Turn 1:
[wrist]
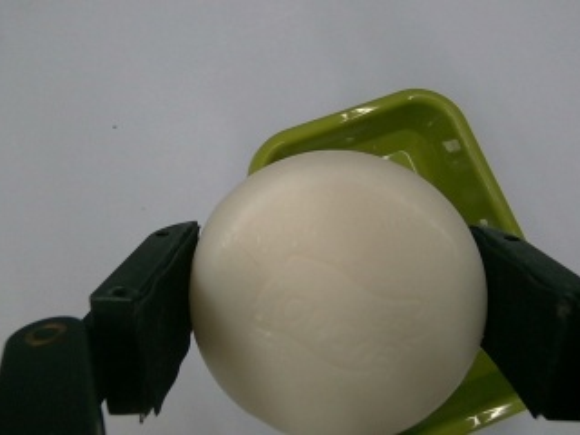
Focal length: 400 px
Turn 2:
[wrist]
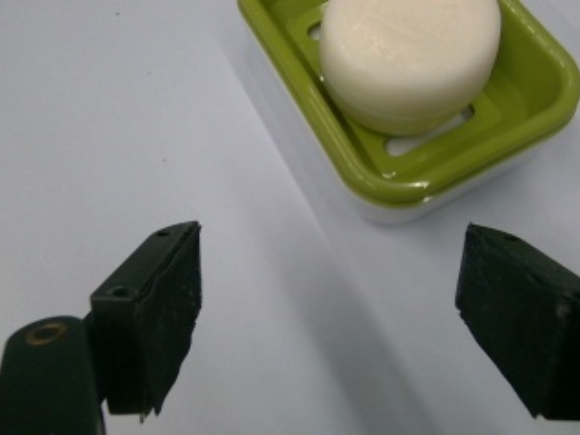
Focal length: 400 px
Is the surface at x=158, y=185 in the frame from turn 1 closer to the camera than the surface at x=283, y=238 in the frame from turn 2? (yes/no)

no

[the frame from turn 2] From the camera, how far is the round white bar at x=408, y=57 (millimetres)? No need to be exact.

132 millimeters

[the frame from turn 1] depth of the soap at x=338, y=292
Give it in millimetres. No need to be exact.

66 millimeters

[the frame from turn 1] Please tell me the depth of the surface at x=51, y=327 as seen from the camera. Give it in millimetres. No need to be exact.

64 millimeters

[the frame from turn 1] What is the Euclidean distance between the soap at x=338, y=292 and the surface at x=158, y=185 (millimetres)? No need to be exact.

149 millimeters

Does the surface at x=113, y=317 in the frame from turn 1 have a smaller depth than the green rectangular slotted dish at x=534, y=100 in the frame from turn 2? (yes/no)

yes

